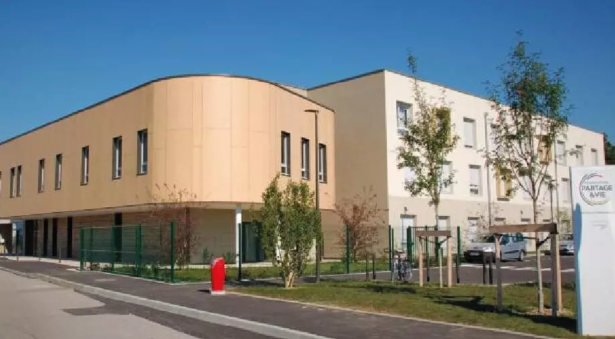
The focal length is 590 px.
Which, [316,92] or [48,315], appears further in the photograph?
[316,92]

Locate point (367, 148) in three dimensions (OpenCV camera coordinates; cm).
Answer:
(363, -131, 3591)

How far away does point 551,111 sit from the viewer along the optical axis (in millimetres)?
14109

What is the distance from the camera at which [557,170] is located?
1961 inches

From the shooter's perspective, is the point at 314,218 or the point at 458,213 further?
the point at 458,213

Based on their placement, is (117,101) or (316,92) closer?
(117,101)

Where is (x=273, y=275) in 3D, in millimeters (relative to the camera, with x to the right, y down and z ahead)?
(-1268, 3930, 21875)

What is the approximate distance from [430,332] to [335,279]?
11348 mm

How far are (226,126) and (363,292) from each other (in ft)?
49.4

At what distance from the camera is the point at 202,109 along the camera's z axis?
2825cm

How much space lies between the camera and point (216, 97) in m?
28.4

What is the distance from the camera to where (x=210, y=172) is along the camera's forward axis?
28203 mm

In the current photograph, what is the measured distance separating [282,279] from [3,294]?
333 inches

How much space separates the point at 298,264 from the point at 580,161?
46289mm

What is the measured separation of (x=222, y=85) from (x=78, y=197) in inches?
527

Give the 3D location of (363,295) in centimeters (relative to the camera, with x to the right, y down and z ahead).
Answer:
(138, 314, 1462)

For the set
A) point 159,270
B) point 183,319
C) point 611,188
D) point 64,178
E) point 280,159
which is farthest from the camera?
point 64,178

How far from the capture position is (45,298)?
53.1 feet

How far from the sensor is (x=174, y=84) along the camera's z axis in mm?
28625

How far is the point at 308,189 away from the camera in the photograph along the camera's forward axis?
57.7 ft

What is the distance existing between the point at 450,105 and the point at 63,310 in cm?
3013

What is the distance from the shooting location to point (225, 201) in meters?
28.4

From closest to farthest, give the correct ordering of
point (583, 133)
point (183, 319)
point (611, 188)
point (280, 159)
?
point (611, 188) → point (183, 319) → point (280, 159) → point (583, 133)
